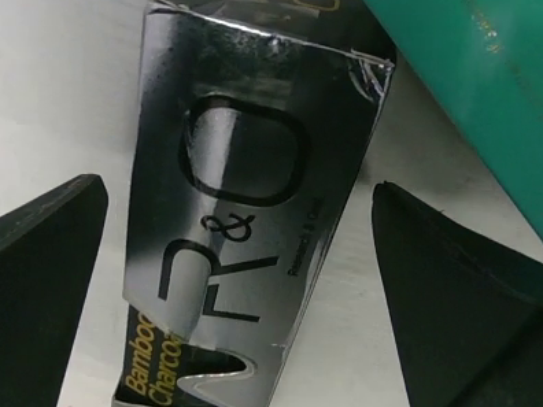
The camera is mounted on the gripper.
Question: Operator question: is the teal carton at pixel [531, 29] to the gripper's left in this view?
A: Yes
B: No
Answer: B: No

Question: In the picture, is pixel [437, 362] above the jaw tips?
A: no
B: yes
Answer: A: no

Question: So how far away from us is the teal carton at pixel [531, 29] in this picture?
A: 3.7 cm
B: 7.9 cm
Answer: B: 7.9 cm

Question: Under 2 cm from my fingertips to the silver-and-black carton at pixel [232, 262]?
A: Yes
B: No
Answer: B: No

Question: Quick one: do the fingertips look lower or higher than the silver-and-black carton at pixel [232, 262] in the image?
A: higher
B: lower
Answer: A: higher

